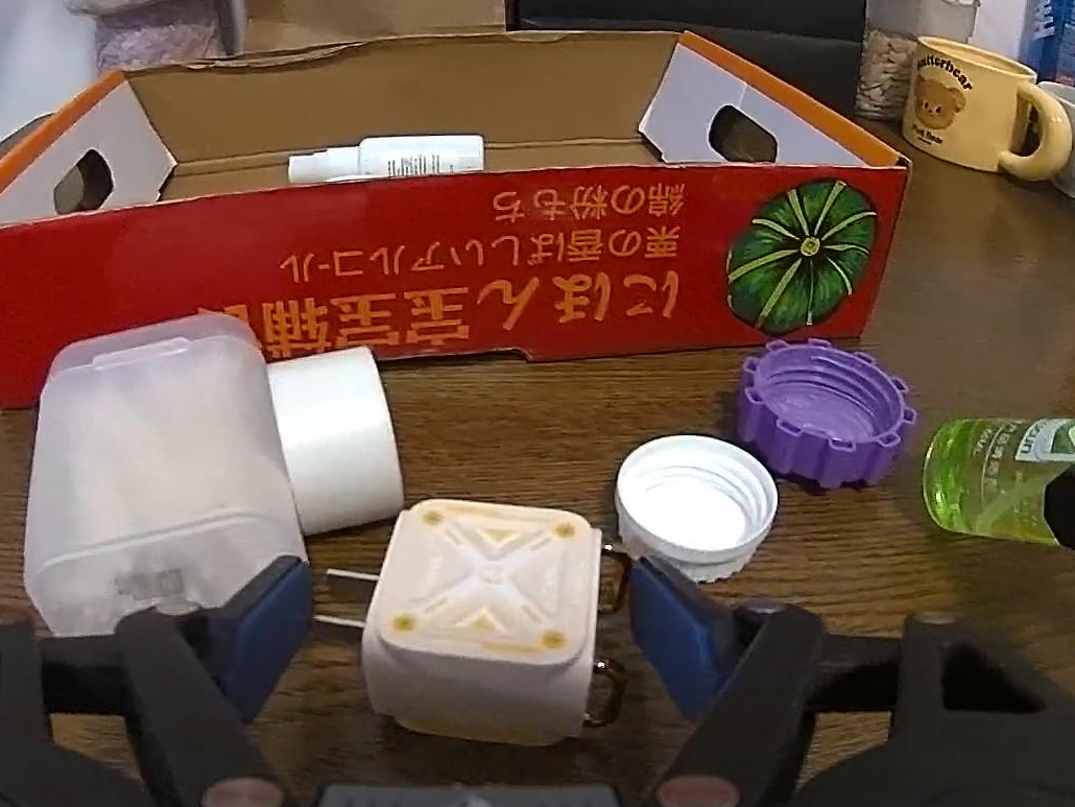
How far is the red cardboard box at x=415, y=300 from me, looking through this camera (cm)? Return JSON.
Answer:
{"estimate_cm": 24.1}
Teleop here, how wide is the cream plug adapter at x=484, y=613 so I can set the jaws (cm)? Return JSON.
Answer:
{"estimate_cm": 4.3}
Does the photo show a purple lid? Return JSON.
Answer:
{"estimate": true}
